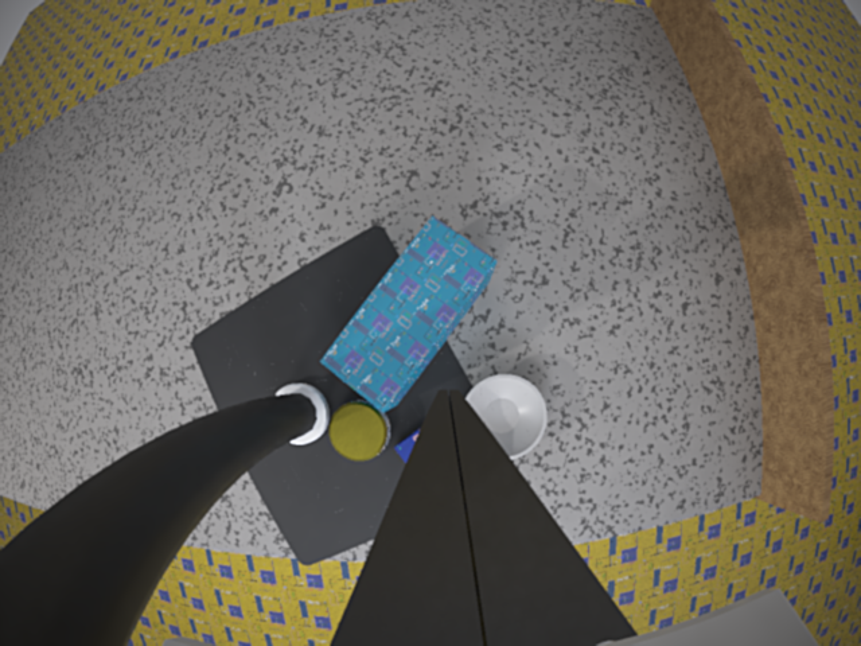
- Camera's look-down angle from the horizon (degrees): 82°
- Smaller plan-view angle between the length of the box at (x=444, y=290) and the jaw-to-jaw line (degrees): 52°
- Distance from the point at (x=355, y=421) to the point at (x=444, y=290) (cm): 22.4 centimetres
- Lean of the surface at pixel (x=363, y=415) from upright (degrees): 89°
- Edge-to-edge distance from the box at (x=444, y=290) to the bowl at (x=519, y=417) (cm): 7.0 centimetres
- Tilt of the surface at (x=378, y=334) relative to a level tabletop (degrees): 0°
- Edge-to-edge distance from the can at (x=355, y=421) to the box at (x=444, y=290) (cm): 1.7 centimetres
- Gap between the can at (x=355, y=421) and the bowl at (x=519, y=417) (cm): 10.2 centimetres
